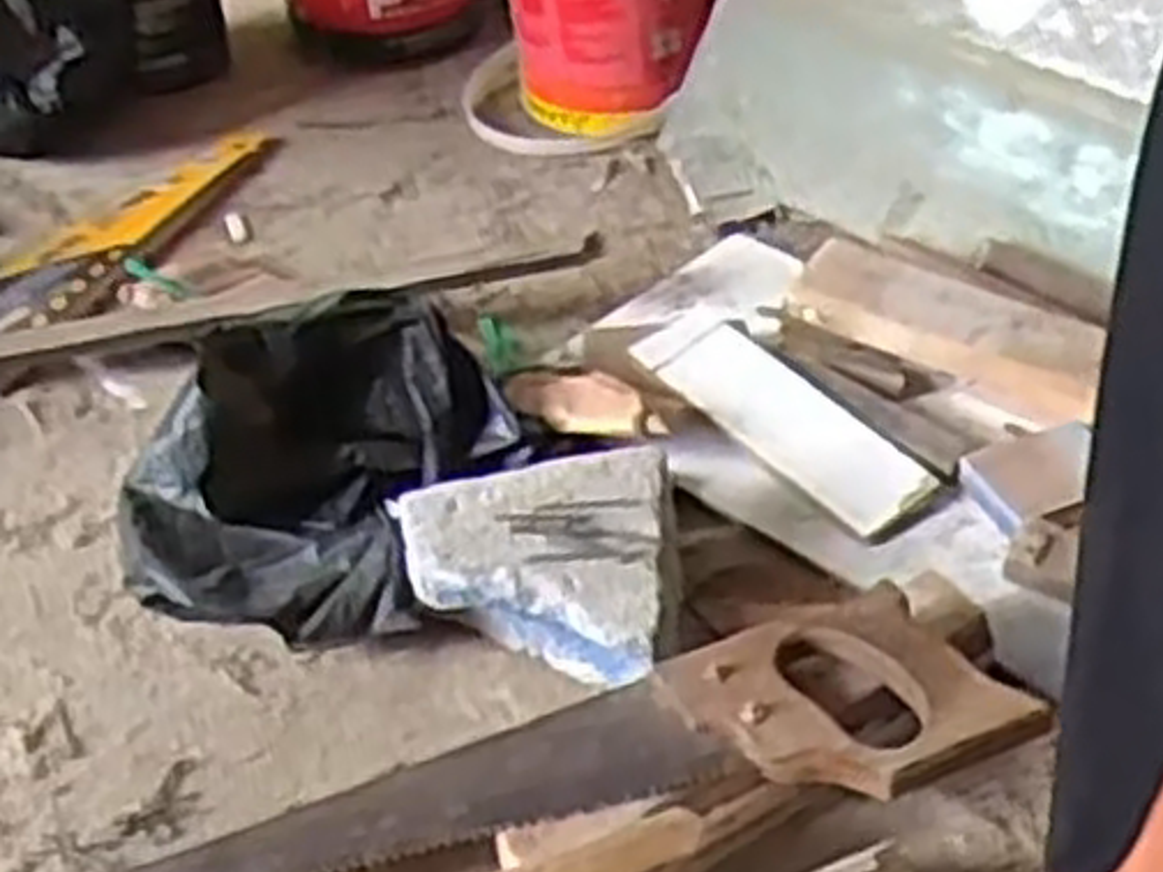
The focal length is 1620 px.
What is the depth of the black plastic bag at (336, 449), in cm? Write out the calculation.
Edges: (140, 451), (508, 451)
Physical size ≈ 18.3 cm
Size in the image = 508 - 140 = 368 px
Depth = focal length * physical size / size in the image = 1620 * 18.3 / 368 = 80.6 cm
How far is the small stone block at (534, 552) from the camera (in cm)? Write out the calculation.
Edges: (406, 566), (677, 566)
Physical size ≈ 12.8 cm
Size in the image = 677 - 406 = 271 px
Depth = focal length * physical size / size in the image = 1620 * 12.8 / 271 = 76.5 cm
